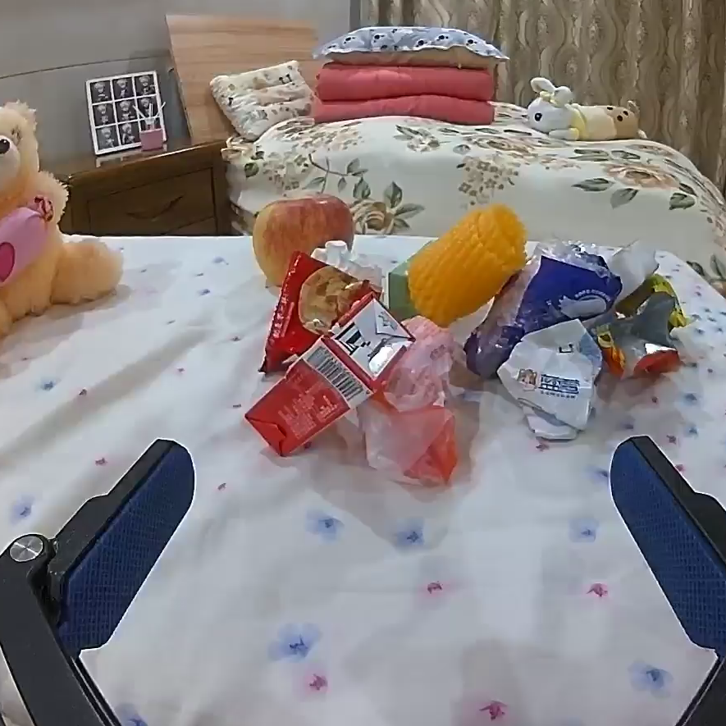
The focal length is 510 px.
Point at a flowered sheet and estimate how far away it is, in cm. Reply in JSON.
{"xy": [391, 619], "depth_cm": 16.4}
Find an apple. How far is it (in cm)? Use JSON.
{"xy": [301, 234], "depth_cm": 41.1}
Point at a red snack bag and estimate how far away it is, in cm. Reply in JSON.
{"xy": [309, 308], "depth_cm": 30.5}
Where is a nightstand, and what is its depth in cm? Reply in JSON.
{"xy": [153, 193], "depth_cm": 125.7}
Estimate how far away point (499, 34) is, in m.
2.021
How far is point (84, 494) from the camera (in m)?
0.202
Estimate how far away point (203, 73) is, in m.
1.513
